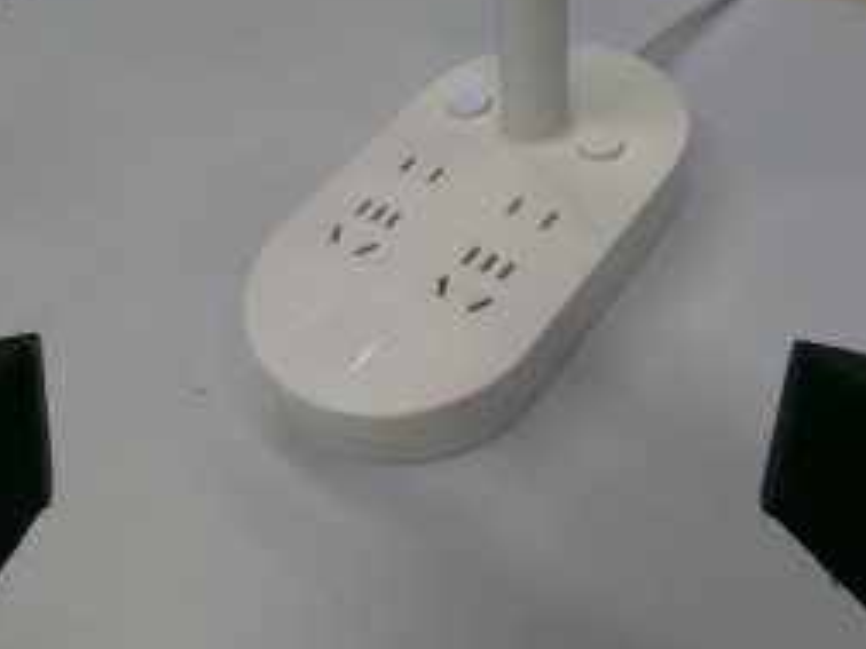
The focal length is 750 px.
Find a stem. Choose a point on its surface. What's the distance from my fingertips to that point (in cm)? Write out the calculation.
Where the fingertips would meet: at (387, 345), depth ≈ 11.2 cm
Stem: at (530, 8), depth ≈ 21.7 cm
Ahead = object depth - fingertip depth = 21.7 - 11.2 = 10.5 cm
Right of the fingertips ≈ 5.0 cm
Down from the fingertips ≈ -9.2 cm
Straight-line distance = sqrt(ahead^2 + right^2 + down^2) = sqrt(10.5^2 + 5.0^2 + (-9.2)^2) = 14.8 cm
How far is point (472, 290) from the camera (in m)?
0.223
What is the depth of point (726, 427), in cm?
21.0
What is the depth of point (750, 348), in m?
0.222
